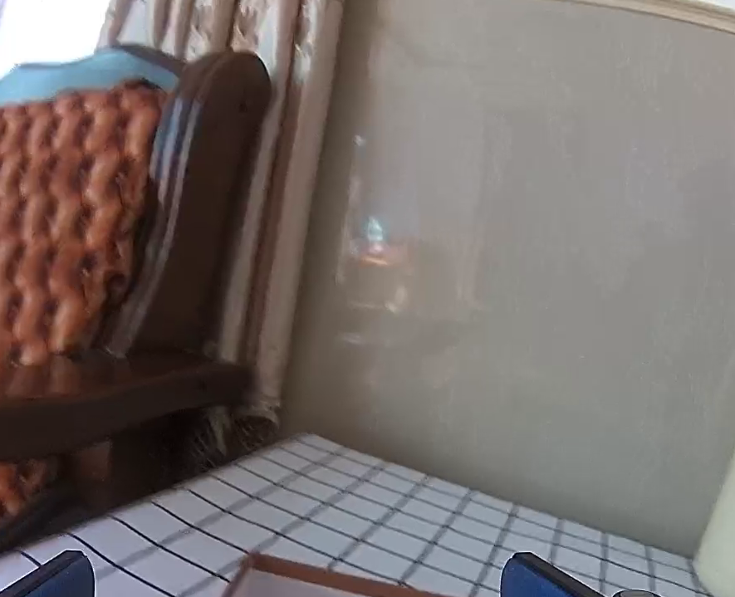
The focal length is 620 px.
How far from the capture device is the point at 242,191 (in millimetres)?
682

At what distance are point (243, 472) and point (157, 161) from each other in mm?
318

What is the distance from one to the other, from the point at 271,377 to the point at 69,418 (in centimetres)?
30.8

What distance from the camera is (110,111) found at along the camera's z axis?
625mm

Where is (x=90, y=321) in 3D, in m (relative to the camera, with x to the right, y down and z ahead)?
(-0.264, 0.016, 0.557)

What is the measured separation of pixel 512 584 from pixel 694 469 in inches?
21.42

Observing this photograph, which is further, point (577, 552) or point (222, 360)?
point (222, 360)

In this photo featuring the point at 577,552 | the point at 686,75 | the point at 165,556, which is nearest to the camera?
the point at 165,556

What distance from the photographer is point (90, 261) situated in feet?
1.878

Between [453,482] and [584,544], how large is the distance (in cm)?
18.2

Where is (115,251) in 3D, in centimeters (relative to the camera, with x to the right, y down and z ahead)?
(-24.3, -5.2, 57.4)

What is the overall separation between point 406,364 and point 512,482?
6.83 inches

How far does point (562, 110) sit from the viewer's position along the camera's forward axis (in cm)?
63.0

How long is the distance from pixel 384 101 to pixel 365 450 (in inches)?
15.95

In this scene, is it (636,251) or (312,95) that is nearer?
(636,251)

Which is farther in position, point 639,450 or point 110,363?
point 639,450

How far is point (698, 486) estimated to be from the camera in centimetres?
55.9

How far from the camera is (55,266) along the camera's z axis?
582 millimetres

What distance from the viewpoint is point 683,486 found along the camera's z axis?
22.26 inches

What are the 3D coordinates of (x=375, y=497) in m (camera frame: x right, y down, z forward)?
(0.009, 0.177, 0.537)

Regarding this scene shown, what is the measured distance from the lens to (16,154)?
663 millimetres

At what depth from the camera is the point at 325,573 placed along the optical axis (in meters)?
0.294

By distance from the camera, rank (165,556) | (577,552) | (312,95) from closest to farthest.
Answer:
(165,556) < (577,552) < (312,95)
